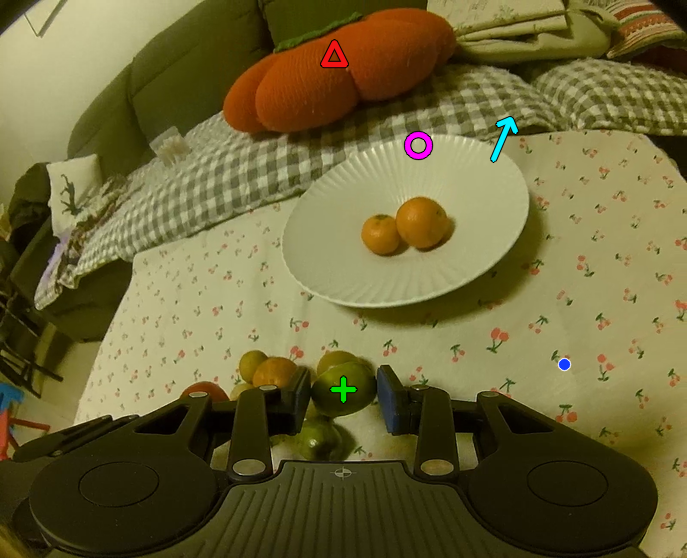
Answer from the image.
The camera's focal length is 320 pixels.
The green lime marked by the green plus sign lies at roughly 13 centimetres from the camera.
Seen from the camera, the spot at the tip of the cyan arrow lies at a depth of 28 centimetres.
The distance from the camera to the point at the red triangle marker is 30 centimetres.
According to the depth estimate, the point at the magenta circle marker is 30 centimetres from the camera.
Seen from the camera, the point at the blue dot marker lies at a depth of 16 centimetres.
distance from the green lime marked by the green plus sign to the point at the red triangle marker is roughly 37 centimetres
